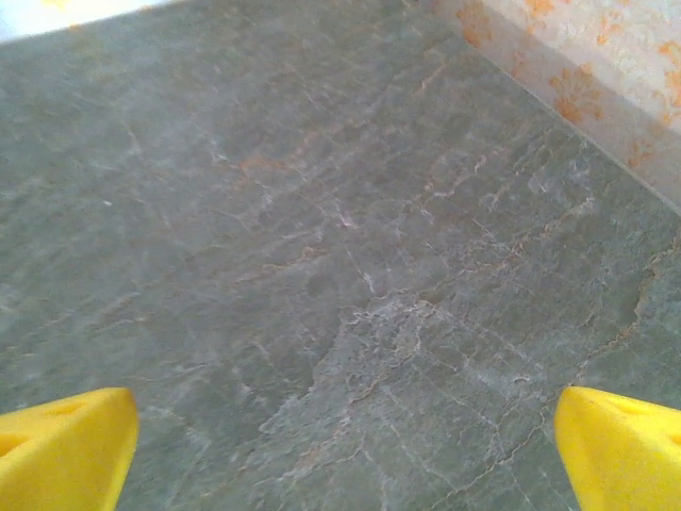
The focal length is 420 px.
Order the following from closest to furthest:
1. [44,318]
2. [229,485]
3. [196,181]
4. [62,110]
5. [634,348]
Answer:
[229,485] < [634,348] < [44,318] < [196,181] < [62,110]

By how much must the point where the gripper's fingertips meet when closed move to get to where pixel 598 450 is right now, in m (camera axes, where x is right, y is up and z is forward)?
(0.049, -0.003, -0.014)

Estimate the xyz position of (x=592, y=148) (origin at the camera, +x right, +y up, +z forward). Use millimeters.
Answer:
(158, 66, 264)

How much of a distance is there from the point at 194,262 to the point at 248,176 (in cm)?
6.8

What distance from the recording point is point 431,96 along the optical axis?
0.302 m

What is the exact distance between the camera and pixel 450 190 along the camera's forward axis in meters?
0.248

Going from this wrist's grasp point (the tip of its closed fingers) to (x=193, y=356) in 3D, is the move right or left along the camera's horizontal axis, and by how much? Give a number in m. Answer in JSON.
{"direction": "left", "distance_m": 0.072}

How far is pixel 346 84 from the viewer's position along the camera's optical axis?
31.6 centimetres

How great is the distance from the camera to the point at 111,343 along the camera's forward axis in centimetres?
20.0

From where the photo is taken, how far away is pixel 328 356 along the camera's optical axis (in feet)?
0.630

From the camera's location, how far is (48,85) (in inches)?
13.23

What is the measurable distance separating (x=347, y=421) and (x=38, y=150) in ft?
0.925

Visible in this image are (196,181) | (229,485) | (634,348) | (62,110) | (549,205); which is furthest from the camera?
(62,110)

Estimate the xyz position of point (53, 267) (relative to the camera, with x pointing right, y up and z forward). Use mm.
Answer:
(-162, -9, 229)

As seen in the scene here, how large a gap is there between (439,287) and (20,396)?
0.664 feet

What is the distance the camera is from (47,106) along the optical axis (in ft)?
1.043

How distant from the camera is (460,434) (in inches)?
6.68

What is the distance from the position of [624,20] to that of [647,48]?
1.04 inches

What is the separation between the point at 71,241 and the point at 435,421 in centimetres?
22.1

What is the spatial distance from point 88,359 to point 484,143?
256 mm

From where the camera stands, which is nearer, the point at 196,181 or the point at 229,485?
the point at 229,485

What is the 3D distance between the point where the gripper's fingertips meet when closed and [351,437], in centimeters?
8.8

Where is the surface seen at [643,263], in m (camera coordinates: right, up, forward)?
(0.154, -0.006, 0.212)

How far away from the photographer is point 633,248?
0.714 ft

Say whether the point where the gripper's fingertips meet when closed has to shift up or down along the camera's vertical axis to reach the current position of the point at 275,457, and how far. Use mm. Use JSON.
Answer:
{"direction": "down", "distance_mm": 48}

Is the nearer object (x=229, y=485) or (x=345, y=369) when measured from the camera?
(x=229, y=485)

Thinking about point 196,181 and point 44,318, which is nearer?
point 44,318
